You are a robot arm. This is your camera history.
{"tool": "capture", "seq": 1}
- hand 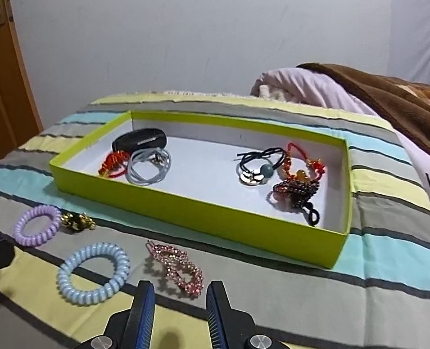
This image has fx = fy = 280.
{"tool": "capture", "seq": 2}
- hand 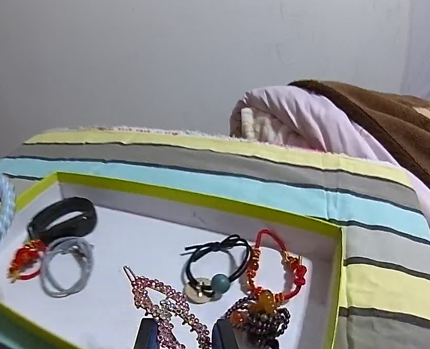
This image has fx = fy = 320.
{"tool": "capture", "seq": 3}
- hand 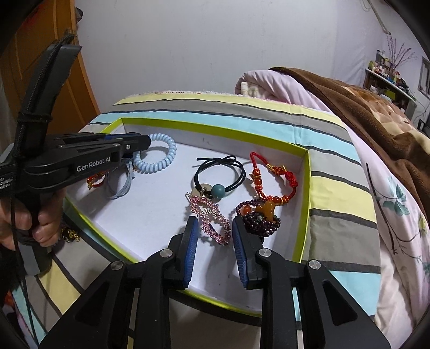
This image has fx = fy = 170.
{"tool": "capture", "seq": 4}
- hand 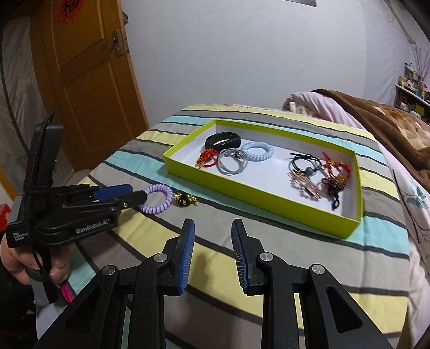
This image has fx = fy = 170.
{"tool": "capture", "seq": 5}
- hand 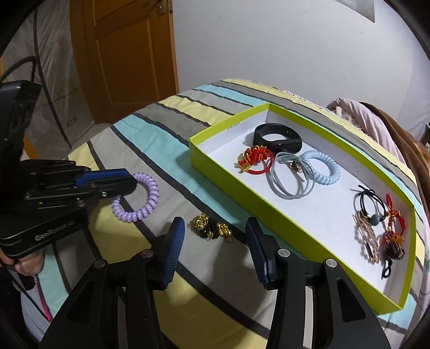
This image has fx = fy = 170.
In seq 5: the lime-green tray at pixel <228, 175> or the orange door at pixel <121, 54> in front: The lime-green tray
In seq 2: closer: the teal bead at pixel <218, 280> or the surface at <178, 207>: The teal bead at pixel <218, 280>
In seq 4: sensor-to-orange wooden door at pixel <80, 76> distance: 0.770 metres
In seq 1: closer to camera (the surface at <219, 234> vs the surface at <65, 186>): The surface at <219, 234>
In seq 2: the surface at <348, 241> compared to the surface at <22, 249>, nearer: The surface at <22, 249>
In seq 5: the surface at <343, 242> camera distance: 0.110 metres
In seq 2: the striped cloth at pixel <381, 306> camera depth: 0.188 metres
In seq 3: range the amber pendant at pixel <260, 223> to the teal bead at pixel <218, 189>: 0.049 metres
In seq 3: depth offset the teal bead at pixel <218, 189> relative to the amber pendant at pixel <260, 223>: 0.032 metres
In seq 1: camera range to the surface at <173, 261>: 0.181 metres
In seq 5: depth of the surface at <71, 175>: 0.117 metres
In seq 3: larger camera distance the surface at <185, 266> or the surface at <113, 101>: The surface at <113, 101>
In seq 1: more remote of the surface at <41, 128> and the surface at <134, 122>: The surface at <41, 128>
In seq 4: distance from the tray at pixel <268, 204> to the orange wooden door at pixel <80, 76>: 1.339 metres
